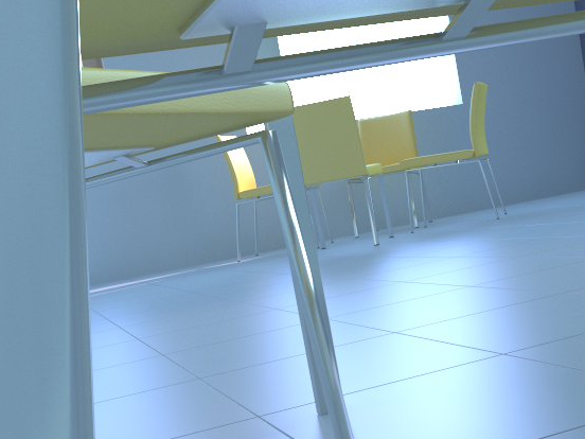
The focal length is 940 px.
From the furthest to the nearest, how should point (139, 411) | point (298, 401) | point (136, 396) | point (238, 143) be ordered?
point (136, 396) > point (139, 411) > point (298, 401) > point (238, 143)

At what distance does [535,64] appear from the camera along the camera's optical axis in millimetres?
6365

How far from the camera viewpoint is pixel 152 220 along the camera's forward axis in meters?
5.60

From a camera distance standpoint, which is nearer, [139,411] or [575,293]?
[139,411]

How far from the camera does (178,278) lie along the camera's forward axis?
15.1 ft

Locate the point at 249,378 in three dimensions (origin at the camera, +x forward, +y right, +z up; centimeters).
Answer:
(146, -7, -25)

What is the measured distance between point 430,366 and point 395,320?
0.51 metres

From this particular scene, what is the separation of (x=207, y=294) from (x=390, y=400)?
2.21 m

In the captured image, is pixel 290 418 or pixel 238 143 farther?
pixel 290 418

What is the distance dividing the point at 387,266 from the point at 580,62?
13.1 feet

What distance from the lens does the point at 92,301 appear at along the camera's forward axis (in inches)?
158

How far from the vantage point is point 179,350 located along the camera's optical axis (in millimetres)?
1936

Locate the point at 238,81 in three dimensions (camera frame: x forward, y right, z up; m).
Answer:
(0.43, -0.02, 0.06)

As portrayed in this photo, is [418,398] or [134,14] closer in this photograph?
[134,14]

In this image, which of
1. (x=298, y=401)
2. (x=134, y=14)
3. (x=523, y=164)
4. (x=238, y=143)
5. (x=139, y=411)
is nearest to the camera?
(x=134, y=14)

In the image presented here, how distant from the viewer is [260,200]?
5437mm

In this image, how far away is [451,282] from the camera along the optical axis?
7.40 ft

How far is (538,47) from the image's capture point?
6376 mm

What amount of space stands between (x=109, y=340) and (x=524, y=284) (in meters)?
1.04

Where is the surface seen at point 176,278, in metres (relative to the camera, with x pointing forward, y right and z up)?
(4.64, -0.56, -0.29)

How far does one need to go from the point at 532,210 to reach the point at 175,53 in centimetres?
228

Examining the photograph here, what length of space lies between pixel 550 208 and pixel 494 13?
1.93 metres

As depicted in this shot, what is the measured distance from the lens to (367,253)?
3.88 m
